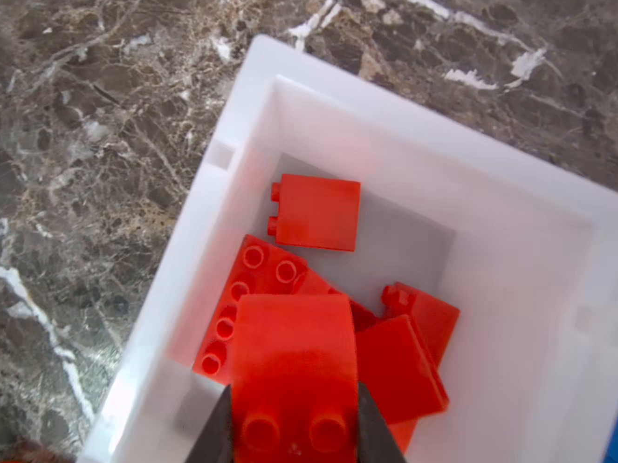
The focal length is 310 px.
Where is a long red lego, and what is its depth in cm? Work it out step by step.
Pixel: (295, 355)
Edge pixels: (232, 397), (357, 397)
Apparent size = 357 - 232 = 125 px
Physical size ≈ 2.9 cm
Distance from the camera = focal length · physical size / apparent size = 310 · 2.9 / 125 = 7.2 cm
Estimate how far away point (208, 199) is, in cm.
9.0
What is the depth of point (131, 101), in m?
0.17
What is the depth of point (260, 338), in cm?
7.6
